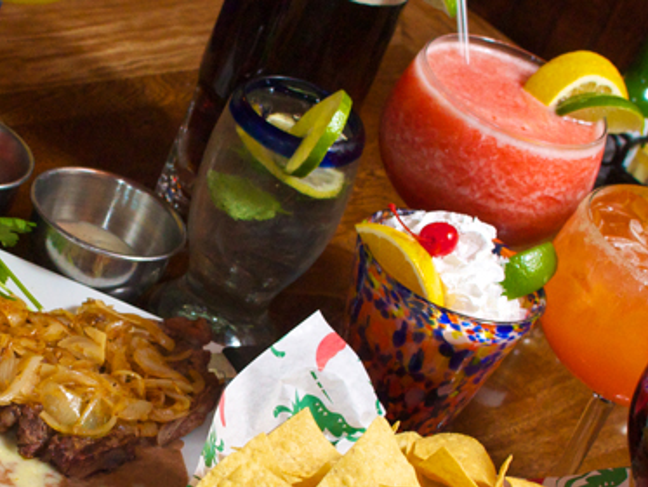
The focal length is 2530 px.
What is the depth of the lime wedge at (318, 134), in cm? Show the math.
Endpoints: (346, 92), (284, 171)
Actual size ≈ 4.8 cm
Apparent size = sqrt((346 - 284)^2 + (171 - 92)^2) = 100 px
Distance = focal length * actual size / apparent size = 2530 * 4.8 / 100 = 121.4 cm
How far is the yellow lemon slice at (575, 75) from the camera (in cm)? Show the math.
Endpoints: (524, 89), (621, 74)
Actual size ≈ 5.1 cm
Apparent size = sqrt((621 - 524)^2 + (89 - 74)^2) = 98 px
Distance = focal length * actual size / apparent size = 2530 * 5.1 / 98 = 131.7 cm
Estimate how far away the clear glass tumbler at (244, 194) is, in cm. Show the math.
Endpoints: (310, 82), (218, 342)
Actual size ≈ 13.6 cm
Apparent size = sqrt((310 - 218)^2 + (342 - 82)^2) = 276 px
Distance = focal length * actual size / apparent size = 2530 * 13.6 / 276 = 124.7 cm
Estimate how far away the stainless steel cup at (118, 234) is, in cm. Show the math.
Endpoints: (31, 186), (182, 249)
Actual size ≈ 8.7 cm
Apparent size = sqrt((182 - 31)^2 + (249 - 186)^2) = 164 px
Distance = focal length * actual size / apparent size = 2530 * 8.7 / 164 = 134.2 cm
